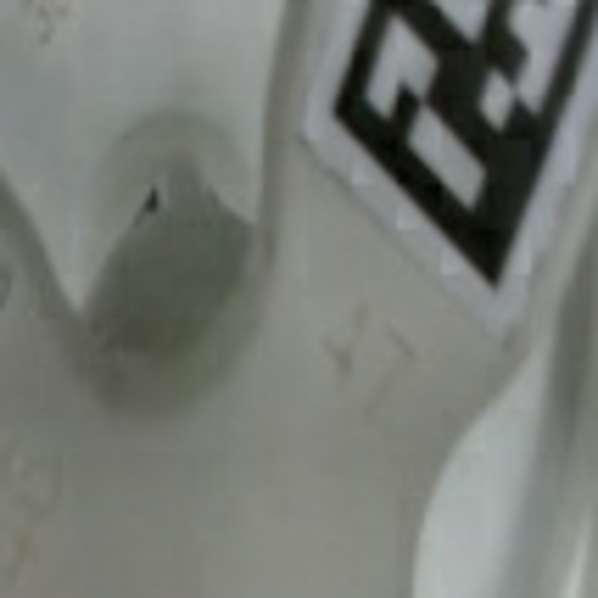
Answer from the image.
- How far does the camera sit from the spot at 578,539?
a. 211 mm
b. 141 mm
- a
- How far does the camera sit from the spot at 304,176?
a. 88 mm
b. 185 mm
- a
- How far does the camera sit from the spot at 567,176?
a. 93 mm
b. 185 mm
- a
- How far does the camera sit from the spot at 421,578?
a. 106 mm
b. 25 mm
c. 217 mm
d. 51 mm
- c
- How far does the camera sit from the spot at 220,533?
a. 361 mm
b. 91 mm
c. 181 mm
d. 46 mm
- b
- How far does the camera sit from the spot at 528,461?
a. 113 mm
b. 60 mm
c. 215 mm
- c
